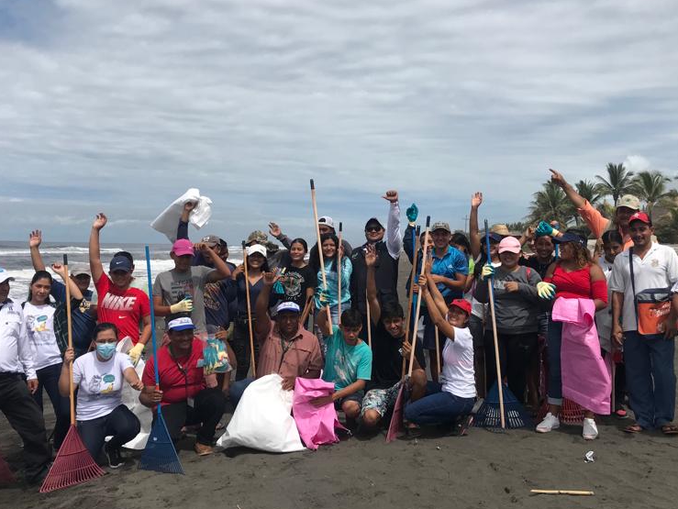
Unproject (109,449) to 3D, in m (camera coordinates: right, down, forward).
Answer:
(-1.83, 1.56, 5.30)

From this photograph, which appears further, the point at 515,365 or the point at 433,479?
the point at 515,365

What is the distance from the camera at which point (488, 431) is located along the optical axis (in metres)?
5.74

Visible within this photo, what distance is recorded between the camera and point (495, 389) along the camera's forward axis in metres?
5.98

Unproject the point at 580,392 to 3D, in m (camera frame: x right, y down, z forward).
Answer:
(2.07, 1.18, 5.53)

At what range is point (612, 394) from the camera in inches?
242

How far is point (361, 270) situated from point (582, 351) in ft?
7.08

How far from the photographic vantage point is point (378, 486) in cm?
459

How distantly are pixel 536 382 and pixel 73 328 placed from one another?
4.22m

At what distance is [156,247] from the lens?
260ft

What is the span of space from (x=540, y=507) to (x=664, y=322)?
2.08m

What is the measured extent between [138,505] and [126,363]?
47.4 inches

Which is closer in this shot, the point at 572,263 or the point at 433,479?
the point at 433,479

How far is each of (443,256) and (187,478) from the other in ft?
10.3

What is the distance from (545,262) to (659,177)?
41745 millimetres

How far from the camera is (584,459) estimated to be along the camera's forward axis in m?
4.95

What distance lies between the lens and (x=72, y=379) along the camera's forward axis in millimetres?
5146

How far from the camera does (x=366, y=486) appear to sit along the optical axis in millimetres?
4600

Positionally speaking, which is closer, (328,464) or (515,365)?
(328,464)

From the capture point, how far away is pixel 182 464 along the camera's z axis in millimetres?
5251

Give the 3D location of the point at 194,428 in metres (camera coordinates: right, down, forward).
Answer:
(-1.33, 1.60, 6.08)
